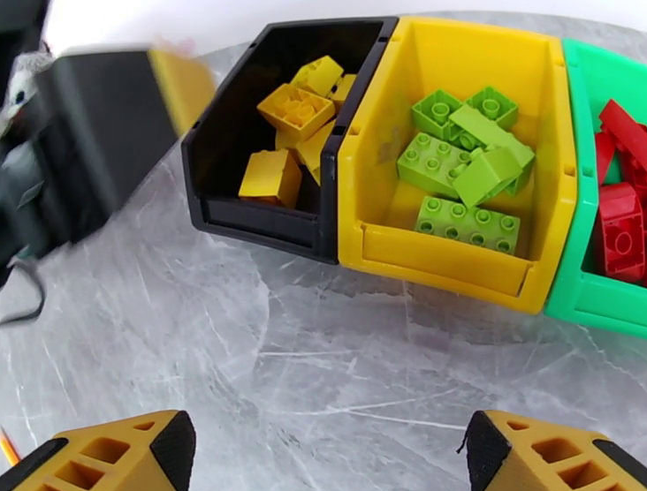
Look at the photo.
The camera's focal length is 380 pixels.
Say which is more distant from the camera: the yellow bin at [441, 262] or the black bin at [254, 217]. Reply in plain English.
Of the yellow bin at [441, 262] and the black bin at [254, 217], the one with the larger depth is the black bin.
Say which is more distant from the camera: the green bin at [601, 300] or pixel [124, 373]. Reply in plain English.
Of the green bin at [601, 300] and pixel [124, 373], the one with the larger depth is pixel [124, 373].
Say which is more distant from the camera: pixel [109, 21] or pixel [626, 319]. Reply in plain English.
Of pixel [109, 21] and pixel [626, 319], the one with the larger depth is pixel [109, 21].
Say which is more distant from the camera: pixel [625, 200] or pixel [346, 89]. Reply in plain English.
Of pixel [625, 200] and pixel [346, 89], the one with the larger depth is pixel [346, 89].
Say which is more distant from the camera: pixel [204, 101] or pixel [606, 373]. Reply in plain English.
Of pixel [204, 101] and pixel [606, 373], the one with the larger depth is pixel [606, 373].
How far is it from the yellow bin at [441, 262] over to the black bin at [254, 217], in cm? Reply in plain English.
From the yellow bin at [441, 262] to the black bin at [254, 217] it is 12.0 cm.
